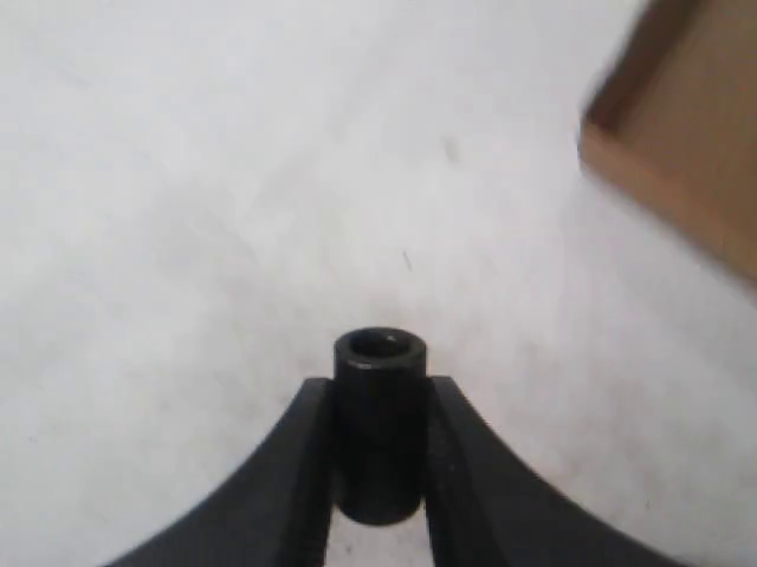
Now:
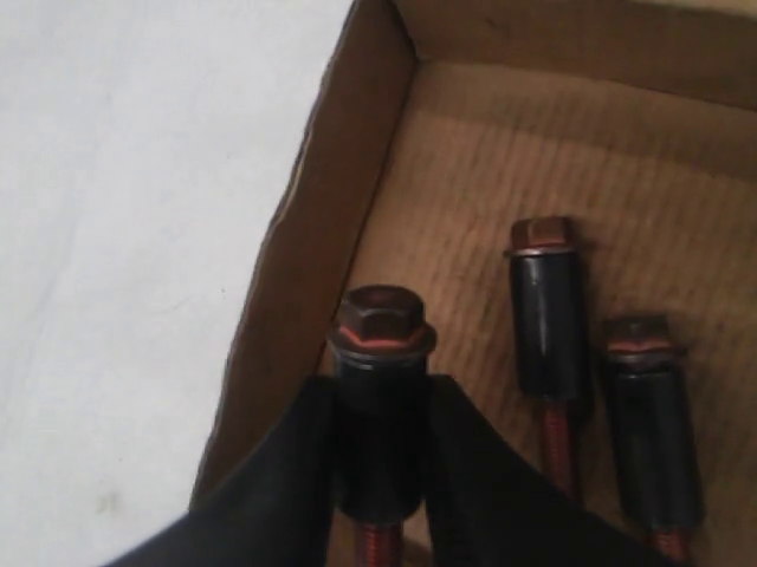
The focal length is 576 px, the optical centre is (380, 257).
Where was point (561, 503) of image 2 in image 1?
on the gripper
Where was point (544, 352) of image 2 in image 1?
out of view
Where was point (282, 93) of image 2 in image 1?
out of view
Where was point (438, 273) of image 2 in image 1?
out of view
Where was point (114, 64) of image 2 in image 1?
out of view
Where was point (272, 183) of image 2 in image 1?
out of view
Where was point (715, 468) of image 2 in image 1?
out of view
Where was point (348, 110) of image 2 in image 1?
out of view
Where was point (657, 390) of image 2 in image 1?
out of view
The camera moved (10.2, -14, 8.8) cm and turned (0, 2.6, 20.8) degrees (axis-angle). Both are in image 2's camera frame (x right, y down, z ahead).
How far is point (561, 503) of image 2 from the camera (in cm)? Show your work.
Same point in image 1: it moves with the camera, so can't triangulate
Depth by eye ≈ 7.3 cm
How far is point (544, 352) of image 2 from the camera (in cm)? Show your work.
Same point in image 1: out of view, so can't triangulate
Depth by eye ≈ 14.3 cm
